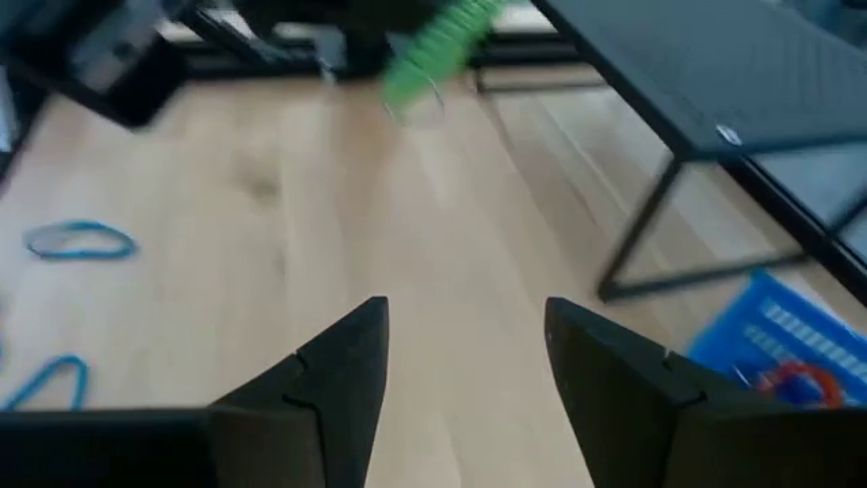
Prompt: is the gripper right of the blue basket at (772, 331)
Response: no

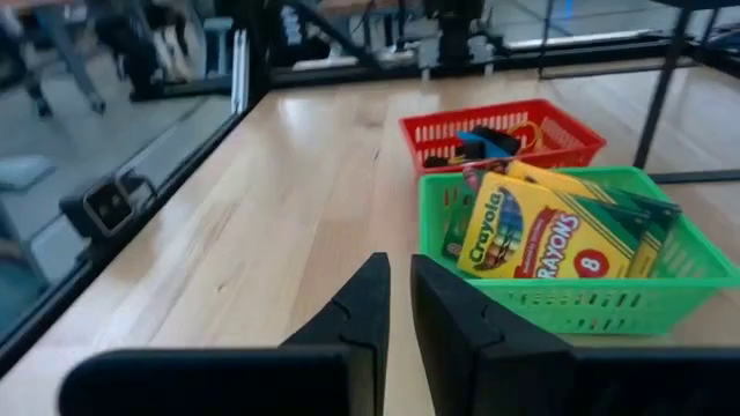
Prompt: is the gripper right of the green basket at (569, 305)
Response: no

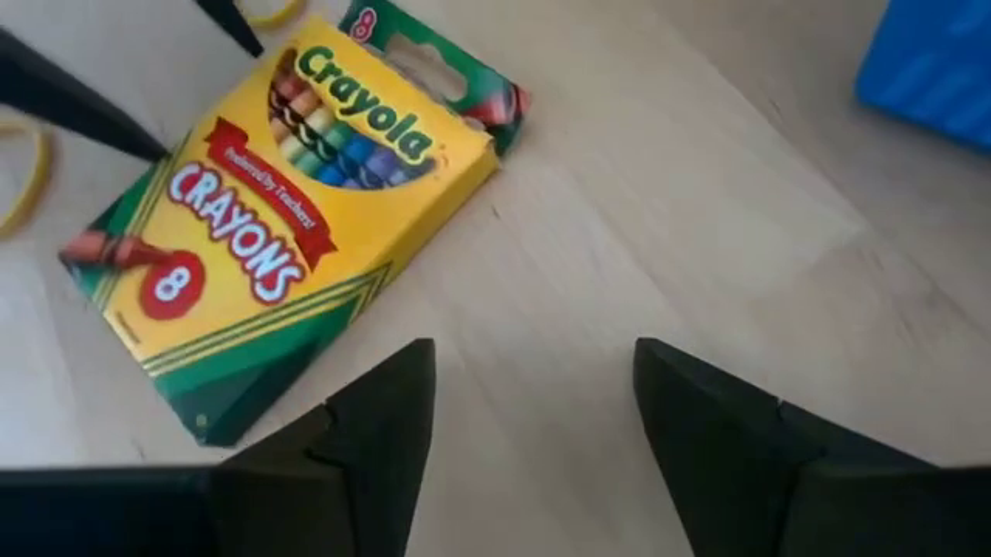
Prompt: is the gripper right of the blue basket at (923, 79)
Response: no

